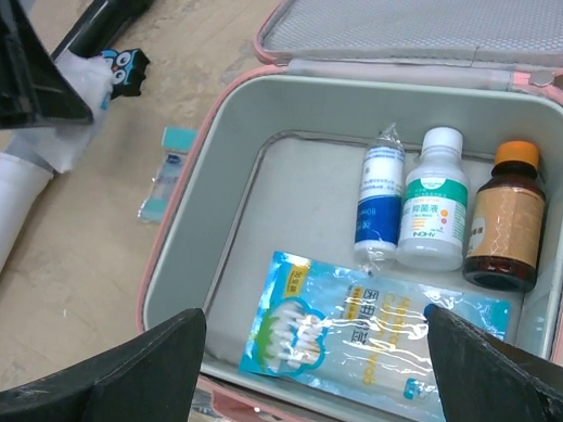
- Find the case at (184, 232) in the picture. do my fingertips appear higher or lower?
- Lower.
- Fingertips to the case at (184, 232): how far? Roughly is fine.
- 19 cm.
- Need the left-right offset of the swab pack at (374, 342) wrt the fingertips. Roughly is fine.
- Right by 4 cm.
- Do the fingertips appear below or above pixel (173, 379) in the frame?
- Above.
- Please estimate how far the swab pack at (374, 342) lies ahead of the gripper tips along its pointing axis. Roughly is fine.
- 7 cm.
